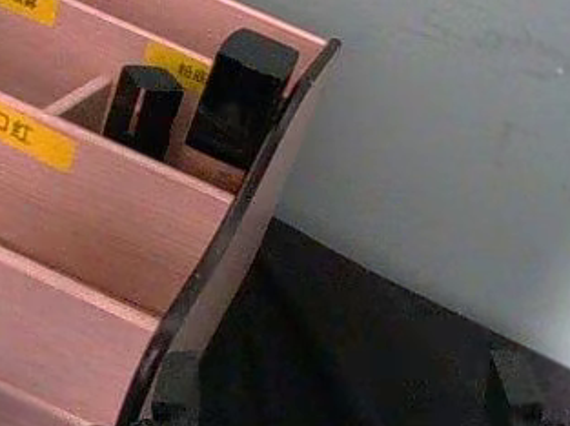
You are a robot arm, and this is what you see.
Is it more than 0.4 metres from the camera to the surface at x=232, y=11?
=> Nope.
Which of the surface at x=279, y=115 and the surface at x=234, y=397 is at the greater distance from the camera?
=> The surface at x=234, y=397.
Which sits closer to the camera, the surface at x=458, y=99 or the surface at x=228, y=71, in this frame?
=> The surface at x=228, y=71.
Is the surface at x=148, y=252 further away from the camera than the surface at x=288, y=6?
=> Nope.
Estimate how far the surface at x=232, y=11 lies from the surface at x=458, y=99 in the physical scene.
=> 0.139 metres.
